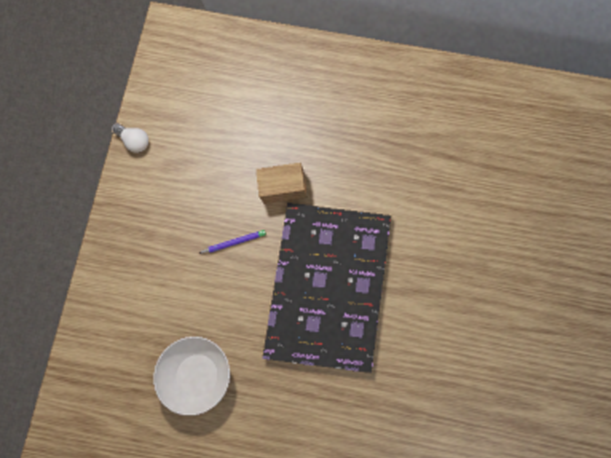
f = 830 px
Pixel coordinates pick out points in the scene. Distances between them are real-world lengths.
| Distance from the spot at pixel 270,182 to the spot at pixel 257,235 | 0.080 meters |
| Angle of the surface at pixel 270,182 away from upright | 90 deg |
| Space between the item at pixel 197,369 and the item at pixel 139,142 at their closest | 0.278 meters |
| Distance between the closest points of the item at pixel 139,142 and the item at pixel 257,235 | 0.171 meters |
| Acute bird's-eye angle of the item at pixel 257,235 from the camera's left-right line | 16 deg |
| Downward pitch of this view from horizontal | 78 deg |
